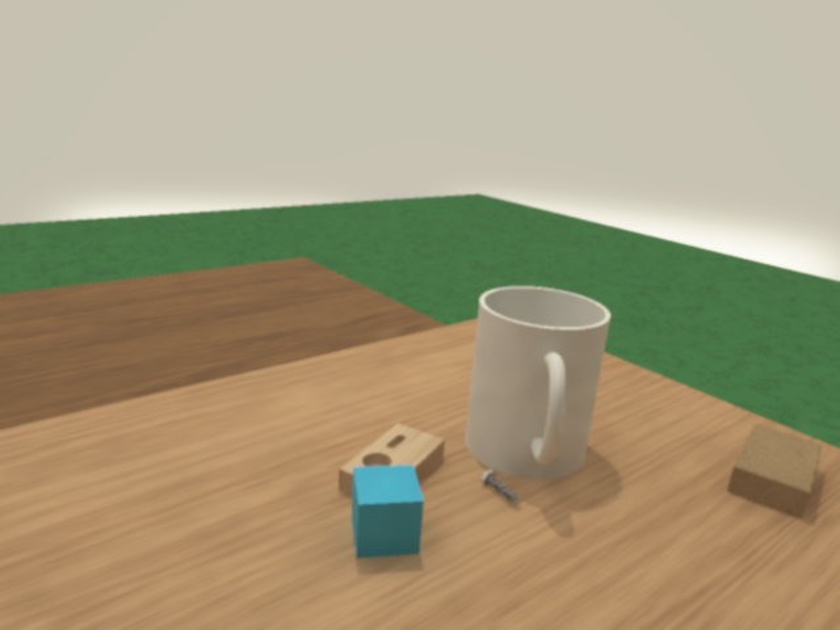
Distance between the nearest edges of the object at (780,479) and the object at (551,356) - 9.6 cm
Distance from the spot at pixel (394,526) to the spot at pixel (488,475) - 9.5 cm
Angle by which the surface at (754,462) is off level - 0 deg
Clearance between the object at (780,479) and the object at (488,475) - 15.0 cm
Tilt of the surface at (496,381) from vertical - 0 deg
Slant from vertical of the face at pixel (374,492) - 90 deg
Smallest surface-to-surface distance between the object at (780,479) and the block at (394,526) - 22.2 cm
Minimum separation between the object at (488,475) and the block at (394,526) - 5.9 cm
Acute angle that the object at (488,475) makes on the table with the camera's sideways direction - 58 deg
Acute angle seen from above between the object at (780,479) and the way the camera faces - 34 deg
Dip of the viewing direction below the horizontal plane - 20 deg
